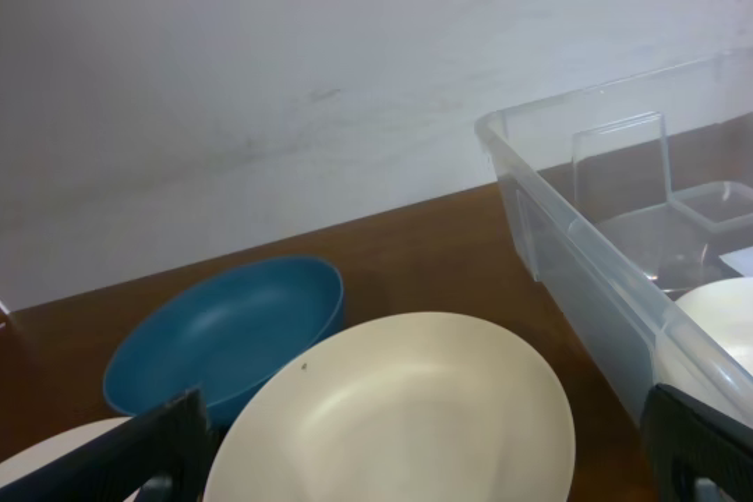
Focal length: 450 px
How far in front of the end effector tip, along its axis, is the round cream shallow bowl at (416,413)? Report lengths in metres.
The approach-axis offset between the TCP and the round cream shallow bowl at (416,413) is 0.161 m.

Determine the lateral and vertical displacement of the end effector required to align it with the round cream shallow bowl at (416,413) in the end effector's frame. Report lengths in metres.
To line the gripper up with the round cream shallow bowl at (416,413) in its own frame, it should move 0.010 m to the left and 0.166 m down.

